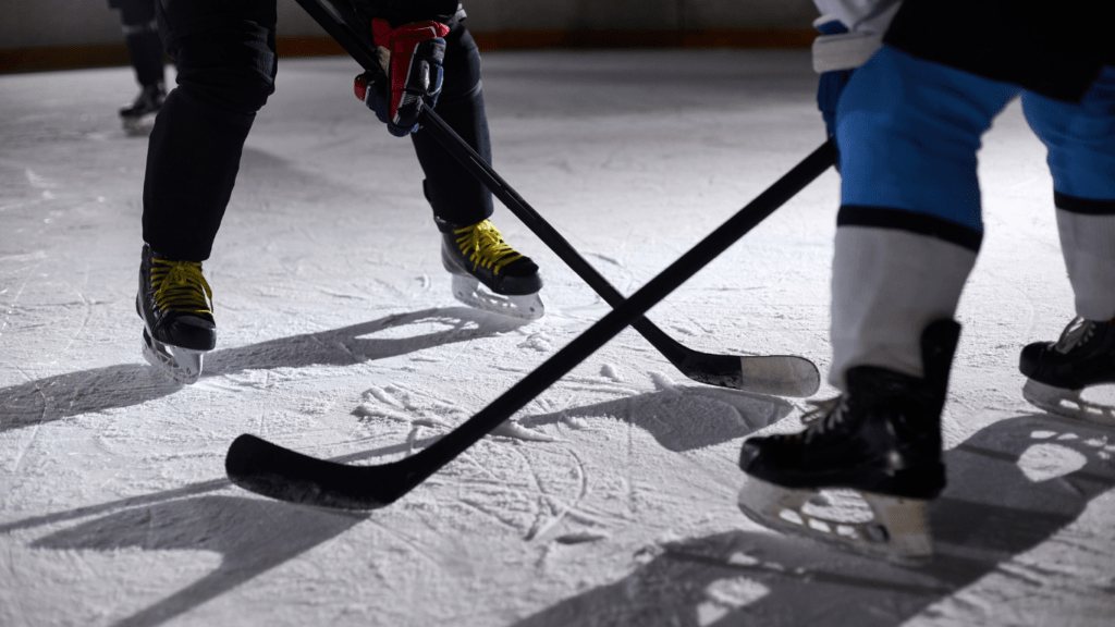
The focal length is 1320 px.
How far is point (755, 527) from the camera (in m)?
1.866
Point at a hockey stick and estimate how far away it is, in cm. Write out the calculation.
Location: (425, 463)
Opposite edges: (278, 499), (831, 164)
Apparent size = √((831 - 278)² + (499 - 164)²) = 647 px
True size ≈ 95.3 cm
Depth = focal length × true size / apparent size = 1320 × 95.3 / 647 = 194.4 cm
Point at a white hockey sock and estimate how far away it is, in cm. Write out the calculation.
Location: (891, 296)
Opposite edges: (832, 384), (931, 235)
Apparent size = √((931 - 832)² + (384 - 235)²) = 179 px
True size ≈ 23.4 cm
Depth = focal length × true size / apparent size = 1320 × 23.4 / 179 = 172.6 cm
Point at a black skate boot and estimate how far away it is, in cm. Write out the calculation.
Location: (860, 458)
Opposite edges: (782, 530), (958, 336)
Apparent size = √((958 - 782)² + (530 - 336)²) = 262 px
True size ≈ 34.9 cm
Depth = focal length × true size / apparent size = 1320 × 34.9 / 262 = 175.8 cm
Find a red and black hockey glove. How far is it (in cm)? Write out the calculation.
Location: (405, 73)
Opposite edges: (389, 131), (418, 23)
Apparent size = √((418 - 389)² + (131 - 23)²) = 112 px
True size ≈ 21.6 cm
Depth = focal length × true size / apparent size = 1320 × 21.6 / 112 = 254.6 cm
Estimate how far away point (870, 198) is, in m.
1.728
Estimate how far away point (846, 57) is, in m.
1.785
